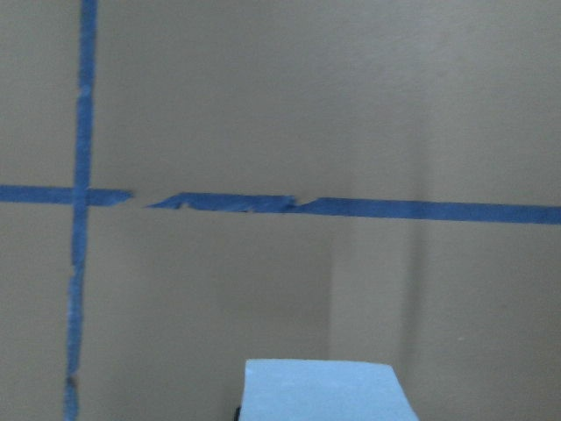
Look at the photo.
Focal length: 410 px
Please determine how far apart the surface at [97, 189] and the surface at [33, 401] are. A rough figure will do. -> Approximately 13 cm
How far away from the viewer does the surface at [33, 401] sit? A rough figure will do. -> Approximately 24 cm
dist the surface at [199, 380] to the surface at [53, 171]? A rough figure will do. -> Approximately 15 cm
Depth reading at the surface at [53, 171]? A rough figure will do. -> Approximately 24 cm
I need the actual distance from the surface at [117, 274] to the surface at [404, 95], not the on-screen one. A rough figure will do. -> Approximately 19 cm
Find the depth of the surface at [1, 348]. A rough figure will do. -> Approximately 24 cm
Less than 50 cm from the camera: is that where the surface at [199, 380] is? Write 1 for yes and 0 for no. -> 1
